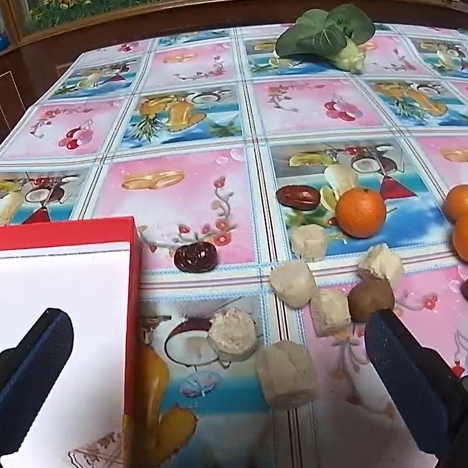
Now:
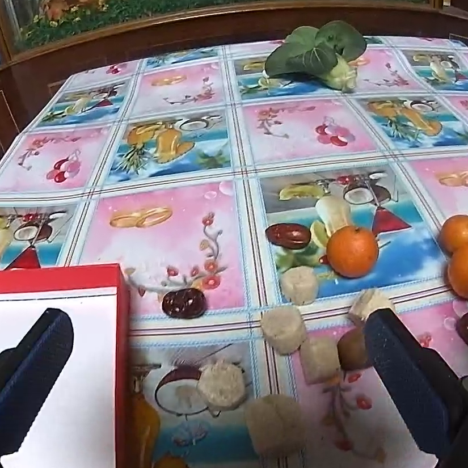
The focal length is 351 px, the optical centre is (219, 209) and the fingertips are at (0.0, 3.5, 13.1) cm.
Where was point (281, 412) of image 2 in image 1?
[292, 359]
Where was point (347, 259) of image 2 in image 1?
[356, 218]
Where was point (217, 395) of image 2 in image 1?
[228, 342]
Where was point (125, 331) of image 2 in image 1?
[136, 284]
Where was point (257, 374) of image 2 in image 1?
[267, 324]
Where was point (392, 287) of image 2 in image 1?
[399, 249]
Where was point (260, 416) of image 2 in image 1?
[271, 363]
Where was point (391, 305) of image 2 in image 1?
[398, 262]
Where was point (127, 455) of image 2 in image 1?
[135, 406]
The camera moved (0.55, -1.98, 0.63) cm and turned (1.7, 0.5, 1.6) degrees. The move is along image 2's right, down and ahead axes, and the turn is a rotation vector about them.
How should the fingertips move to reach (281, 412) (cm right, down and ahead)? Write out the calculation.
In image 1: (292, 359)
Lens distortion: too large to triangulate
Estimated depth ≈ 13.0 cm
Right of the camera ≈ 2.6 cm
Down from the camera ≈ 8.7 cm
From the fingertips = (right, down, depth) - fingertips = (2.6, 8.7, 13.0) - (0.0, 3.5, 13.1) = (2.6, 5.2, -0.1) cm
Between the fingers? no
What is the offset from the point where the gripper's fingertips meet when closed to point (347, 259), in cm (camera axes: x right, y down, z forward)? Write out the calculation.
In image 1: (356, 218)
Lens distortion: too large to triangulate
Estimated depth ≈ 19.0 cm
Right of the camera ≈ 7.4 cm
Down from the camera ≈ 2.9 cm
From the fingertips = (right, down, depth) - fingertips = (7.4, 2.9, 19.0) - (0.0, 3.5, 13.1) = (7.4, -0.6, 5.9) cm
Between the fingers? no
